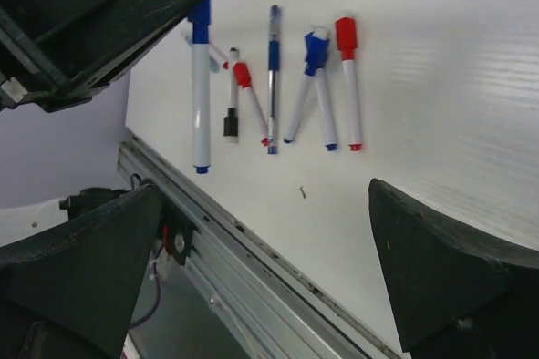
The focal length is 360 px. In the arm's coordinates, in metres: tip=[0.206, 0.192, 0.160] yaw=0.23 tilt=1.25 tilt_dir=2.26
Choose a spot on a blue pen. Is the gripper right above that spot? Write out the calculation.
Blue pen: pixel (275, 12)
Where the gripper would land: (437, 189)
Gap right in the image ≈ -0.144 m
Gap up in the image ≈ 0.179 m
Image right, in the arm's axes = (cos(yaw), sin(yaw)) = (cos(0.23), sin(0.23)) = (0.974, 0.228)
Image up, in the arm's axes = (-sin(yaw), cos(yaw)) = (-0.228, 0.974)
Move = gap right × image right + gap up × image up = -0.144 × (0.974, 0.228) + 0.179 × (-0.228, 0.974) = (-0.181, 0.142) m
New position = tip + move = (0.206, 0.192) + (-0.181, 0.142) = (0.025, 0.334) m
Distance to move = √((-0.181)² + 0.142²) = 0.230 m
Lined up (within 0.02 m)? 0.230 ≥ 0.02, so no
